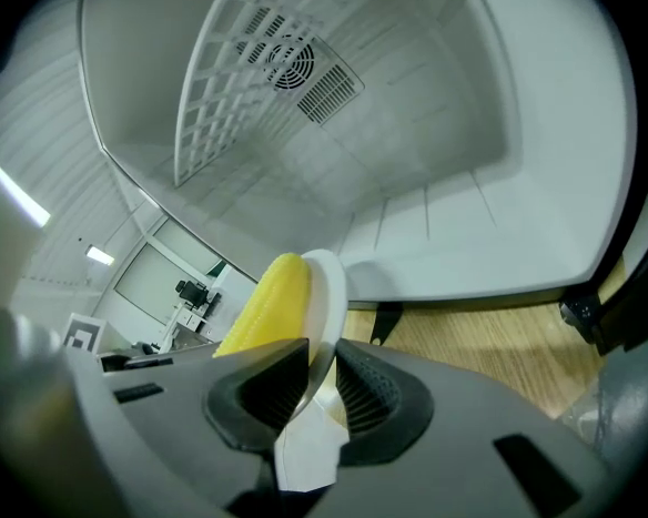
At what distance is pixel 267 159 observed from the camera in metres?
0.304

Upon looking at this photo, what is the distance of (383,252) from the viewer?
0.189 m

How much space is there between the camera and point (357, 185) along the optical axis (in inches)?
11.45

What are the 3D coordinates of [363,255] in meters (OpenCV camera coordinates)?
(0.050, -0.004, 0.210)

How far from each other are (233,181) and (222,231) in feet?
0.312

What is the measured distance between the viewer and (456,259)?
0.121 meters

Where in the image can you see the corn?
(266,305)

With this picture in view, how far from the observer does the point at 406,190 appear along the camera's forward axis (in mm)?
226

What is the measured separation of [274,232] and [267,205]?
0.054 meters

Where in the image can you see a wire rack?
(246, 81)

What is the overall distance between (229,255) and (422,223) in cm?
27.3

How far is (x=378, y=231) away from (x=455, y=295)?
12.8 cm

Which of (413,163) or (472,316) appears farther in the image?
(413,163)

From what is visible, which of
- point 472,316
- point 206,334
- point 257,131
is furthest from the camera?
point 206,334

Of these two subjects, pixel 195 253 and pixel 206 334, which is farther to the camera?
pixel 195 253

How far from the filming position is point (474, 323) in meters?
0.122

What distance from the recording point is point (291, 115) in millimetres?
225

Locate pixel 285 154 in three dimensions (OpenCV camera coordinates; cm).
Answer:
(-7.3, -20.2, 29.0)

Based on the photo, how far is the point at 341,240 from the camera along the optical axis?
26.9cm
